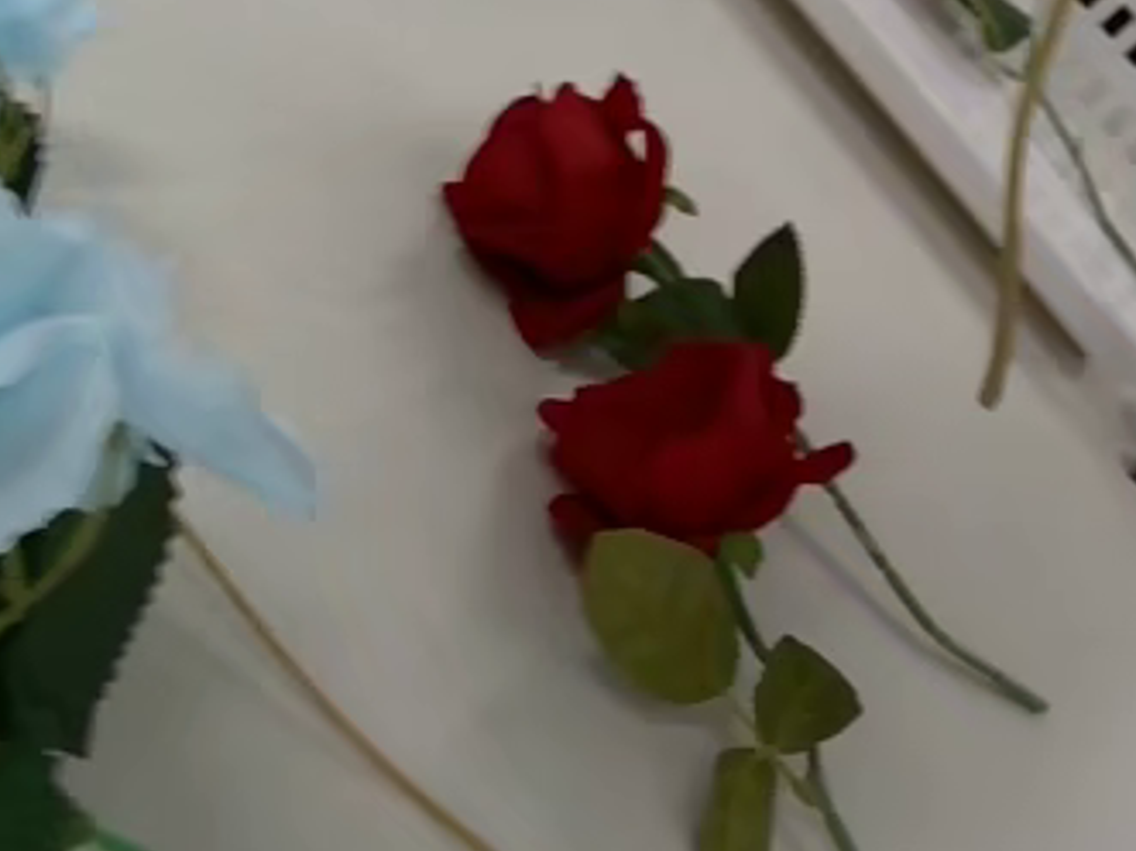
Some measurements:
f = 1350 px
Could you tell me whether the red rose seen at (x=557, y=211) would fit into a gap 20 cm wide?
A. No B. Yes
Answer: B. Yes
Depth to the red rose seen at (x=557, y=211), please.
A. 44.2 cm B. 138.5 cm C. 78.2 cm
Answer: A. 44.2 cm
